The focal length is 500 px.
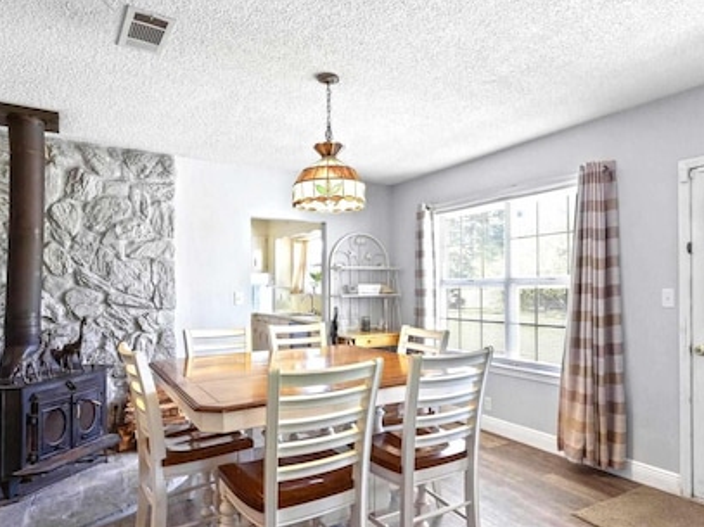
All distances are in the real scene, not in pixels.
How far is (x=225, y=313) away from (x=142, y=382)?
2.61 meters

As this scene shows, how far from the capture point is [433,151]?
405 cm

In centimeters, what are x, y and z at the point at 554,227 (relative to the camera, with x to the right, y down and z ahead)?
(152, -27, 370)

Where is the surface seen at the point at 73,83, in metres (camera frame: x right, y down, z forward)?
(-1.50, -0.97, 2.81)

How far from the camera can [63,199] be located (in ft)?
12.6

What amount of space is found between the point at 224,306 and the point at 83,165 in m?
1.55

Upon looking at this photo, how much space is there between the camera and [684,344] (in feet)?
9.03

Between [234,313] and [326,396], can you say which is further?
[234,313]

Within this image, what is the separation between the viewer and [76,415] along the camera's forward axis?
10.4ft

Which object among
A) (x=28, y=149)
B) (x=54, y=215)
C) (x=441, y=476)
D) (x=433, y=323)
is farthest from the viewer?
(x=433, y=323)

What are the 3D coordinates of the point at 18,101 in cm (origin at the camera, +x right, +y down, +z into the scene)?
(-197, -96, 308)

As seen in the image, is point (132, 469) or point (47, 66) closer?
point (47, 66)

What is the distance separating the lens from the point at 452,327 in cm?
467

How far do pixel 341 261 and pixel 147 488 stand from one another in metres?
3.25

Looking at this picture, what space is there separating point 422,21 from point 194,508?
2.66m

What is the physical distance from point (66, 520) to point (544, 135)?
380 cm

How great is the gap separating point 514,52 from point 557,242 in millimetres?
1725

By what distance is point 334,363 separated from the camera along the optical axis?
2558mm

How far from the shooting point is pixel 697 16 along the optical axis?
80.0 inches

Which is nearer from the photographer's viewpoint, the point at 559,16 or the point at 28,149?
the point at 559,16

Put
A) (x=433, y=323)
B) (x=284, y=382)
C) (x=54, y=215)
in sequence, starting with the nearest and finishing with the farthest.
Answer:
1. (x=284, y=382)
2. (x=54, y=215)
3. (x=433, y=323)

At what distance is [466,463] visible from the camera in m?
2.00

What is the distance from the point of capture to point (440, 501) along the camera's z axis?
2.30 m
